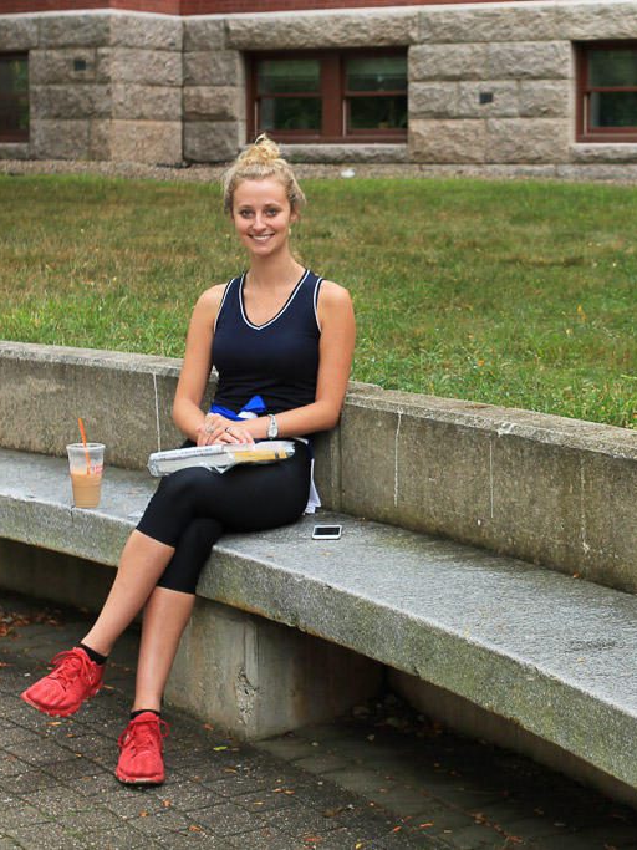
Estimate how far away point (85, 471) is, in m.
5.965
